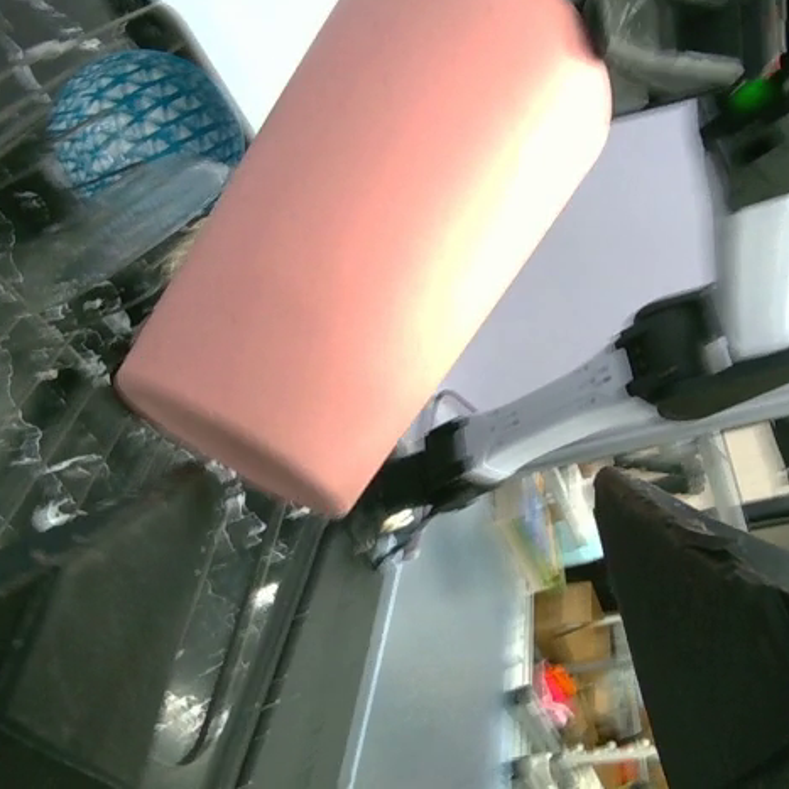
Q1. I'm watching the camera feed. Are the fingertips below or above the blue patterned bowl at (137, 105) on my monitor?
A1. below

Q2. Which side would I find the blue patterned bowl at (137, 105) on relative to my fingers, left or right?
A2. left

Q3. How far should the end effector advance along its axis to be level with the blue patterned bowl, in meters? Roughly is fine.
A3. 0.34

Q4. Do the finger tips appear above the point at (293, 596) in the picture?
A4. yes

